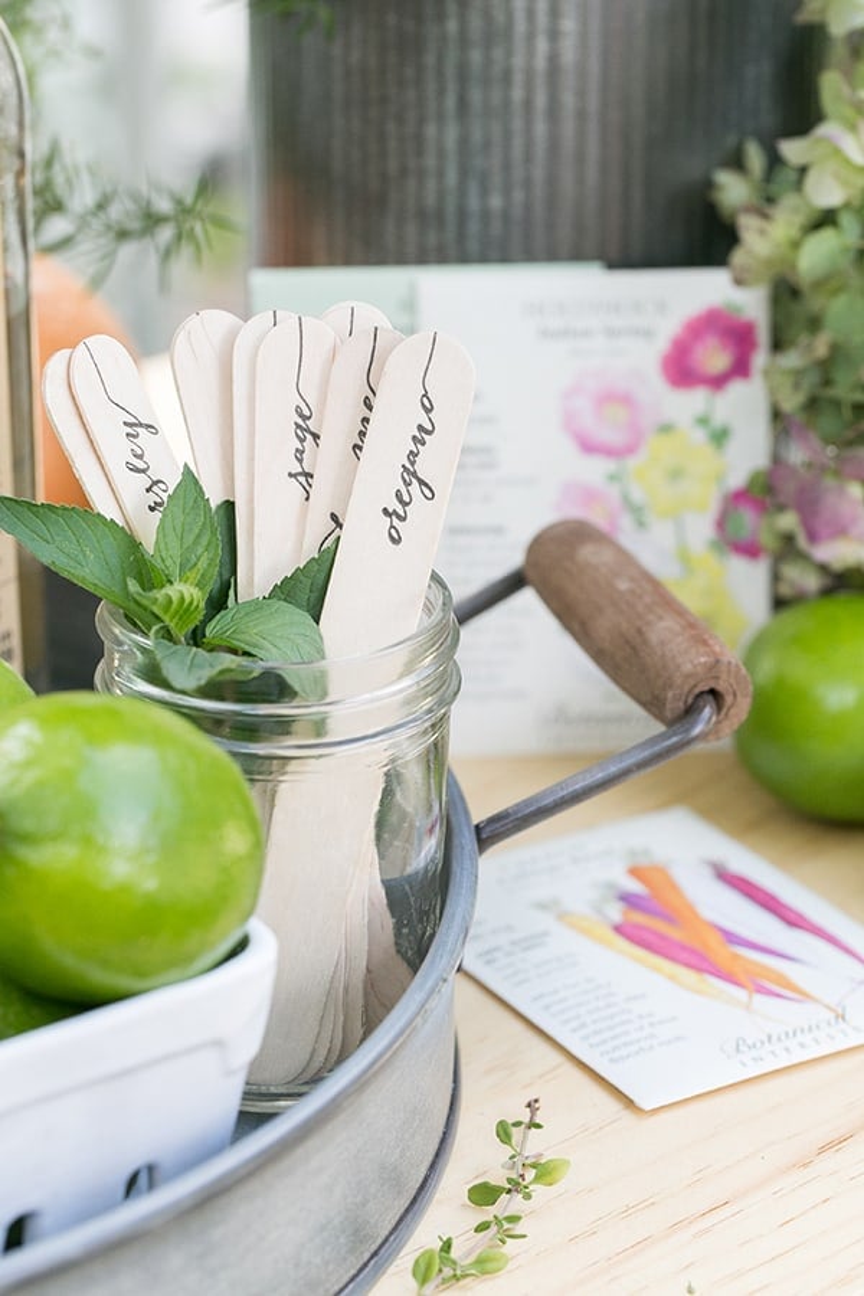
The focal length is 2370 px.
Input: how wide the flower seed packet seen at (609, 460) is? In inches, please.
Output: 3.3 inches.
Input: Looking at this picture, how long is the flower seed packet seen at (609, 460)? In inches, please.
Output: 5.2 inches.
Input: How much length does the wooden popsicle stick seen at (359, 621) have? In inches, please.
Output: 5.7 inches.
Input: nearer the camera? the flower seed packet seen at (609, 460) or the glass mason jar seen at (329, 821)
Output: The glass mason jar.
